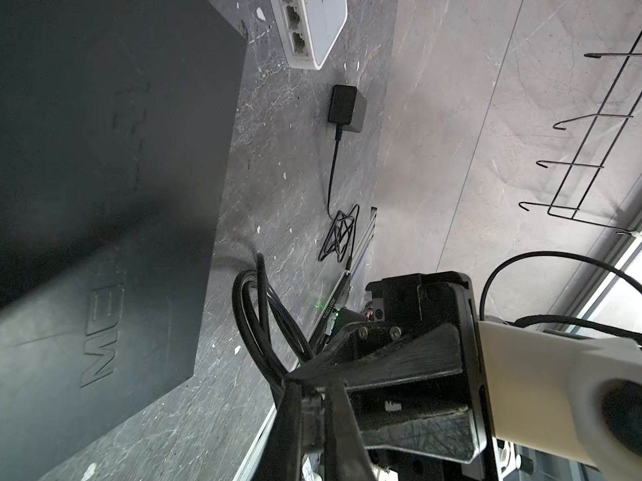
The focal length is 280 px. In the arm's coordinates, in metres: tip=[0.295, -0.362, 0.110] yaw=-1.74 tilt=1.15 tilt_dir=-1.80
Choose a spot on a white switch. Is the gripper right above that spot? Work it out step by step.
White switch: pixel (322, 30)
Where the gripper would land: (152, 330)
Offset right in the picture ≈ 0.168 m
Offset up in the picture ≈ 0.112 m
Picture right, in the arm's axes = (cos(yaw), sin(yaw)) = (cos(-1.74), sin(-1.74)) = (-0.168, -0.986)
Picture up, in the arm's axes = (-sin(yaw), cos(yaw)) = (0.986, -0.168)
Move = offset right × picture right + offset up × picture up = 0.168 × (-0.168, -0.986) + 0.112 × (0.986, -0.168) = (0.082, -0.184) m
Target = tip + move = (0.295, -0.362) + (0.082, -0.184) = (0.377, -0.546) m
Distance to move = √(0.082² + (-0.184)²) = 0.201 m
Lined up (within 0.02 m)? 0.201 ≥ 0.02, so no
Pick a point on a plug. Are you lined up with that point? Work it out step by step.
Plug: pixel (346, 109)
Where the gripper would land: (152, 330)
Offset right in the picture ≈ 0.246 m
Offset up in the picture ≈ 0.056 m
Picture right, in the arm's axes = (cos(yaw), sin(yaw)) = (cos(-1.74), sin(-1.74)) = (-0.168, -0.986)
Picture up, in the arm's axes = (-sin(yaw), cos(yaw)) = (0.986, -0.168)
Move = offset right × picture right + offset up × picture up = 0.246 × (-0.168, -0.986) + 0.056 × (0.986, -0.168) = (0.014, -0.252) m
Target = tip + move = (0.295, -0.362) + (0.014, -0.252) = (0.309, -0.614) m
Distance to move = √(0.014² + (-0.252)²) = 0.252 m
Lined up (within 0.02 m)? 0.252 ≥ 0.02, so no
